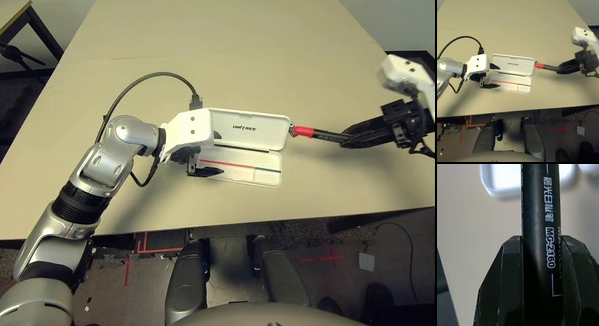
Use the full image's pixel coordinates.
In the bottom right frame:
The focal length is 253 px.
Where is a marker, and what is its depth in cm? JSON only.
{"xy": [541, 199], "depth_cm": 11.2}
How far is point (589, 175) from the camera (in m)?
0.23
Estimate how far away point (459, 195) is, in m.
0.26
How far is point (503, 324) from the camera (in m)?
0.07
